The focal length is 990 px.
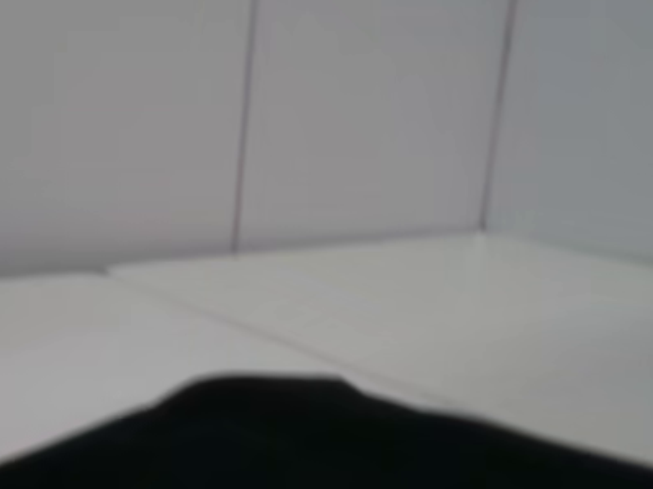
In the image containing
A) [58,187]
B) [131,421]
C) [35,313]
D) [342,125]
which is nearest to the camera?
[131,421]

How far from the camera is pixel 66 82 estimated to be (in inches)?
35.67

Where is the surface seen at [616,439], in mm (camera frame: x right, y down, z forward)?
(163, 110, 570)

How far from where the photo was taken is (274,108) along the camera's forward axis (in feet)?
3.51

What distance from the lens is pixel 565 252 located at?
122.7cm

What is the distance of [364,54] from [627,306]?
412 mm

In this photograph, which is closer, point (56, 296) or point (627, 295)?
point (56, 296)

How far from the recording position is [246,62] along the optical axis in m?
1.03

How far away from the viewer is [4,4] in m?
0.85

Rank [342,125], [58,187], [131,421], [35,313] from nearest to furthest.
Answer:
[131,421]
[35,313]
[58,187]
[342,125]

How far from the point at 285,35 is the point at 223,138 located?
13.2cm

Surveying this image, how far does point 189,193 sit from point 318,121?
0.602ft

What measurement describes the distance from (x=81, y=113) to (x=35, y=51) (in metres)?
0.07

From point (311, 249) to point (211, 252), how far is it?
0.405 ft

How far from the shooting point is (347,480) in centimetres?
45.4

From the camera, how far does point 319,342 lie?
727mm

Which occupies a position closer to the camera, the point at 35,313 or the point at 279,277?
the point at 35,313

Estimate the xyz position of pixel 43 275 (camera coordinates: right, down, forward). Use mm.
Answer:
(-251, 28, 873)

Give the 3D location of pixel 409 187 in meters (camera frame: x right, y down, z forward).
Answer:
(0.104, -0.071, 1.234)

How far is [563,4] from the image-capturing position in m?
1.22

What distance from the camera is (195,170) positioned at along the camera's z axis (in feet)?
3.35

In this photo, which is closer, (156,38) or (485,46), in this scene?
(156,38)

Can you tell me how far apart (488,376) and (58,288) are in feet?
1.22
